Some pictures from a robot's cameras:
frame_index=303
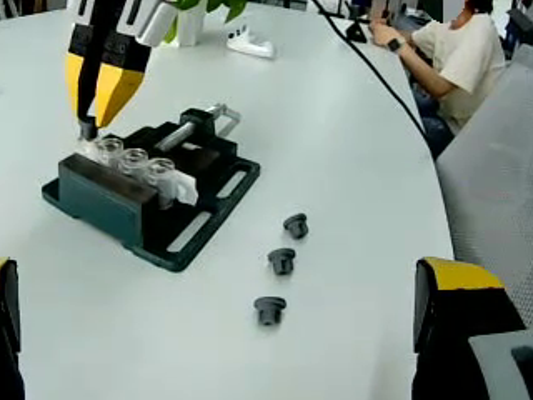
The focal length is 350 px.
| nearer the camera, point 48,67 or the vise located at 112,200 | The vise located at 112,200 |
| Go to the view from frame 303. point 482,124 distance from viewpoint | 359 mm |
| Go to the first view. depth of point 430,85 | 1028 mm |
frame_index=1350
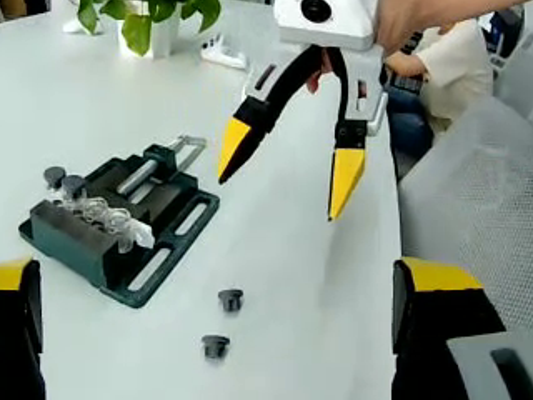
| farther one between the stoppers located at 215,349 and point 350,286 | Point 350,286 |
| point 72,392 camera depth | 178 mm |
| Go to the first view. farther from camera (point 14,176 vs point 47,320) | Point 14,176 |
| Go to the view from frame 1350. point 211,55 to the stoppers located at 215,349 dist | 638 mm |
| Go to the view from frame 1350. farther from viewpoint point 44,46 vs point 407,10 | Point 44,46 |
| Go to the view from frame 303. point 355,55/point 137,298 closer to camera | Point 137,298 |
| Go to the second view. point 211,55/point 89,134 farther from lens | Point 211,55 |
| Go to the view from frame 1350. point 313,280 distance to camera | 303 mm |
